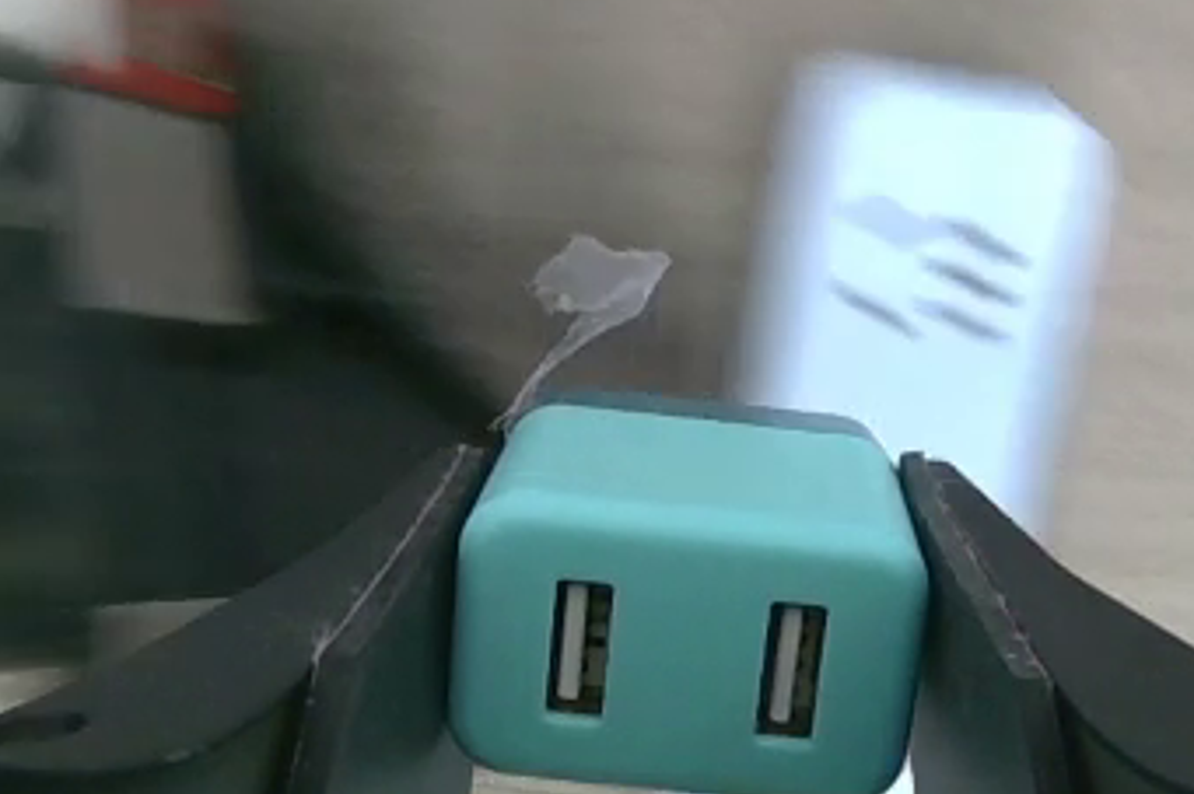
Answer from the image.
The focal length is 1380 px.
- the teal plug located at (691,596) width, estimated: 1.5 in
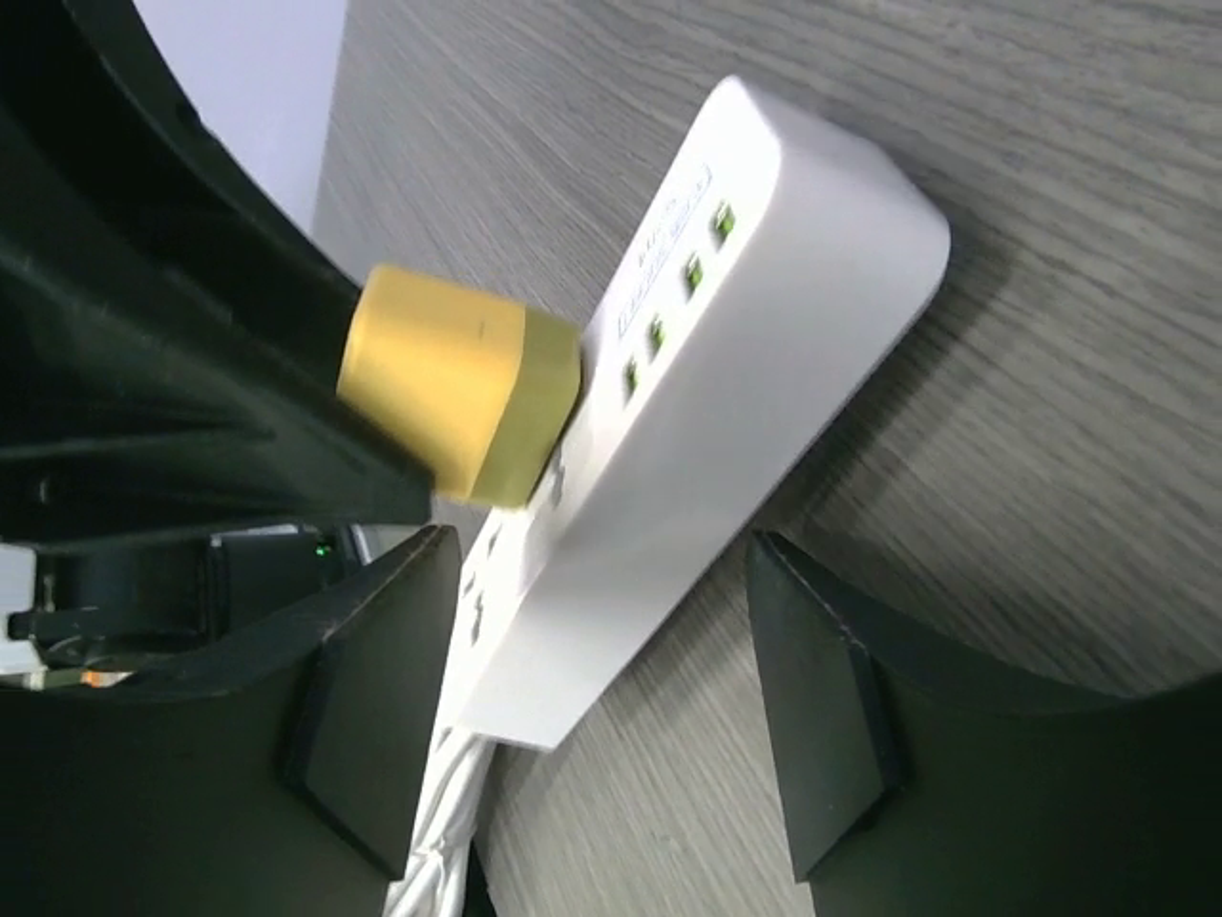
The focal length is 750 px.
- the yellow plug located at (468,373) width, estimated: 1.7 in
